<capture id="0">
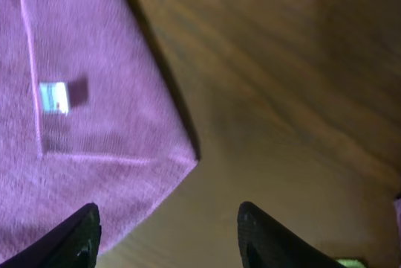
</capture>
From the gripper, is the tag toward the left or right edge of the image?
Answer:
left
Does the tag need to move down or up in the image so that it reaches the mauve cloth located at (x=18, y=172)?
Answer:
down
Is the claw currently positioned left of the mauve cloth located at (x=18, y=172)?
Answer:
nope
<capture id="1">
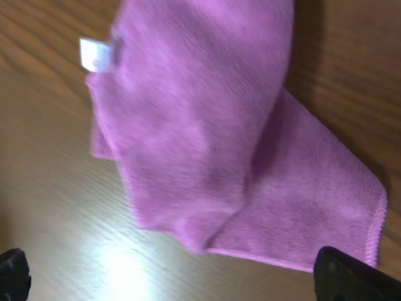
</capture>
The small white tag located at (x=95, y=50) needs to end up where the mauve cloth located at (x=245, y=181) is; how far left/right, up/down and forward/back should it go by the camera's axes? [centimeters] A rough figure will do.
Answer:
right 11 centimeters / down 10 centimeters / back 4 centimeters
